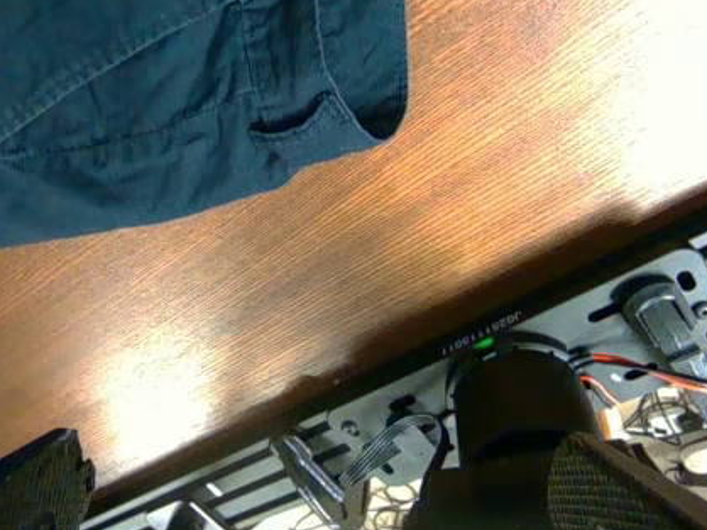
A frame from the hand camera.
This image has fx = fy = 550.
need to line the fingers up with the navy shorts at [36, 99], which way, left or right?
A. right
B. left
B. left
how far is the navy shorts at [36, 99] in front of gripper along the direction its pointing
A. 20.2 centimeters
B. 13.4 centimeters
A. 20.2 centimeters
